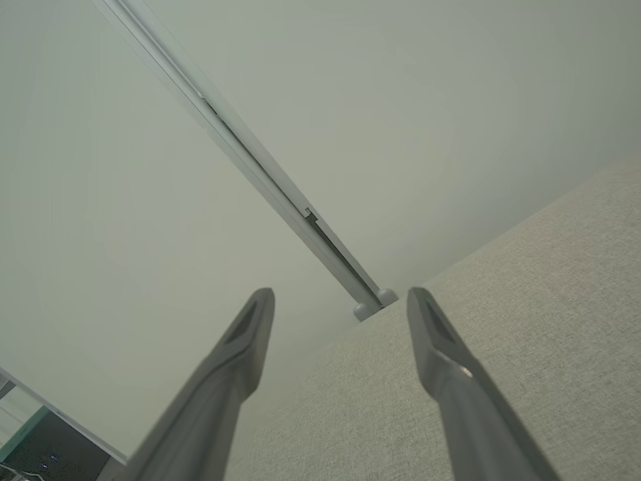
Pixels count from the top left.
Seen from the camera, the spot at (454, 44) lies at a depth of 59.4 centimetres.
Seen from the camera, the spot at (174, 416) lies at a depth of 6.2 centimetres.
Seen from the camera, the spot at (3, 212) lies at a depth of 79.4 centimetres.
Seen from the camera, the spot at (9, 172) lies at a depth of 75.8 centimetres.
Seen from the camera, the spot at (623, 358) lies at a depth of 18.7 centimetres.
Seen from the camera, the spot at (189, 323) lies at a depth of 85.9 centimetres.
